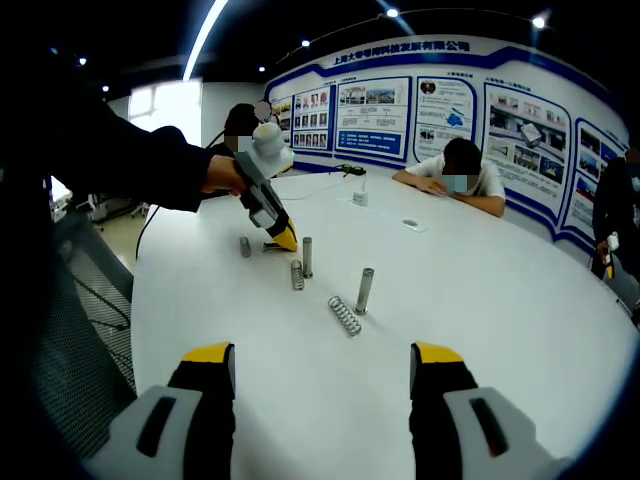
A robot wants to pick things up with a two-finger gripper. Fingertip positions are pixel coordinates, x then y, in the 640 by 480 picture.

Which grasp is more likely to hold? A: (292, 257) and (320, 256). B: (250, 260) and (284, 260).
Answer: A

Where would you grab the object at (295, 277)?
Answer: [[289, 258], [321, 265]]

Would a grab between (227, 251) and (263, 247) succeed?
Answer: Yes

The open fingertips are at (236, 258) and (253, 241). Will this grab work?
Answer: No

